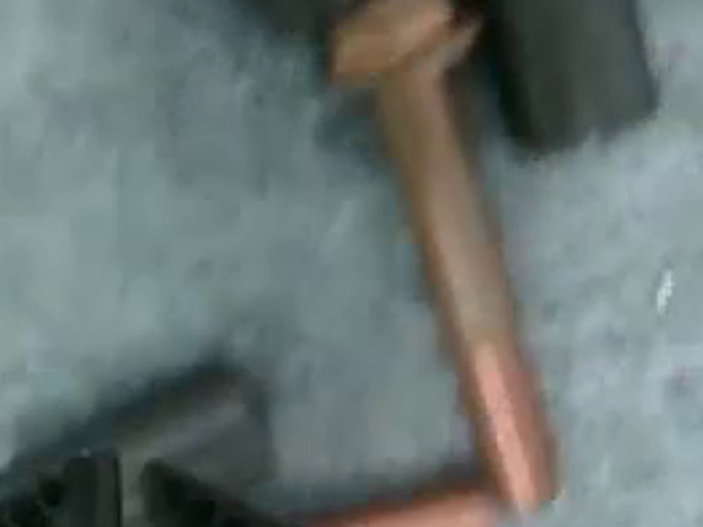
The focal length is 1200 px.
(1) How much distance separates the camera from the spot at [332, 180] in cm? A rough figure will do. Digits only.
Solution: 16
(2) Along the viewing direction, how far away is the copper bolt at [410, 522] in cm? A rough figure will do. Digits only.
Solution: 17
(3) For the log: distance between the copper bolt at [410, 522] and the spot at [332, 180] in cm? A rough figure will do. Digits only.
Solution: 5
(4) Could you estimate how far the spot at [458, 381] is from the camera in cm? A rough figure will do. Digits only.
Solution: 17
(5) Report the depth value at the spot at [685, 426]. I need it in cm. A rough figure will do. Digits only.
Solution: 18
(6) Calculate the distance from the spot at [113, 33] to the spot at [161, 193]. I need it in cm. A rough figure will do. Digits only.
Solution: 2
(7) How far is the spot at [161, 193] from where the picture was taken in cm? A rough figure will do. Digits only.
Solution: 16
